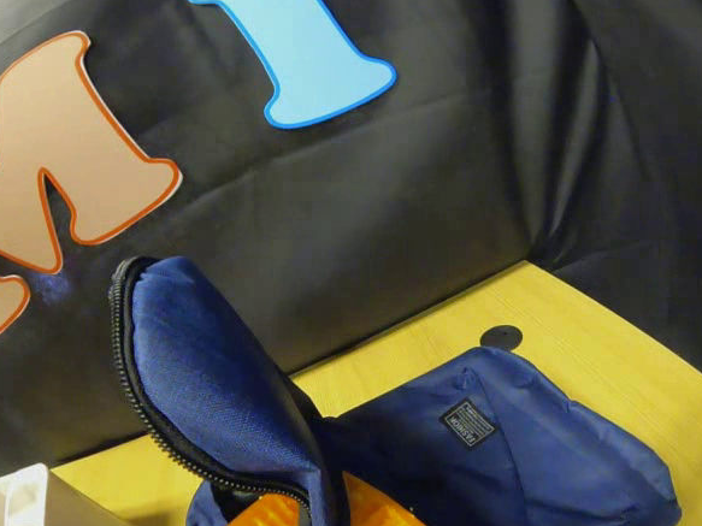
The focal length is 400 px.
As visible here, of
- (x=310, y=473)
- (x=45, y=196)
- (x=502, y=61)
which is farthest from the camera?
(x=502, y=61)

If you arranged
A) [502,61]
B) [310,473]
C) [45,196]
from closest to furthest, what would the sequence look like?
[310,473] → [45,196] → [502,61]

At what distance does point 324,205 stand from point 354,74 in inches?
6.78

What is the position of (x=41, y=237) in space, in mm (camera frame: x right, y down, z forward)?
(-341, -48, 327)

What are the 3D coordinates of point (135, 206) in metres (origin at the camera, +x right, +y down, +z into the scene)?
(-0.225, -0.076, 0.359)

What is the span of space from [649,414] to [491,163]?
363mm

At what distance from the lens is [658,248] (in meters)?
0.45

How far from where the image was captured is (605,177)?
449 millimetres

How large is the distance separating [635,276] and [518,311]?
248mm

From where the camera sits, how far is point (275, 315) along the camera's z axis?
46.6 cm

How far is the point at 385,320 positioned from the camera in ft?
1.70

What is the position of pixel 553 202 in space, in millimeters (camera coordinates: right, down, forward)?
(279, -104, 478)

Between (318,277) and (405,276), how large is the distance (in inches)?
4.45

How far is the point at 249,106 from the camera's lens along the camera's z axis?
35.8 cm

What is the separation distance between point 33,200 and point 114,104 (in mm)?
147

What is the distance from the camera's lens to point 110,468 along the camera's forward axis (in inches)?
18.63

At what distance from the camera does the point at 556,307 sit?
1.341ft

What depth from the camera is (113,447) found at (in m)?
0.52

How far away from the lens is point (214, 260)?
1.357ft

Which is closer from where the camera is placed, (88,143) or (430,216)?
(88,143)

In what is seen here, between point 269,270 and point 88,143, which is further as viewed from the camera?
point 269,270

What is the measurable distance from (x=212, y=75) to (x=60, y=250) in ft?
0.89

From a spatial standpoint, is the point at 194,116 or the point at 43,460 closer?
the point at 194,116
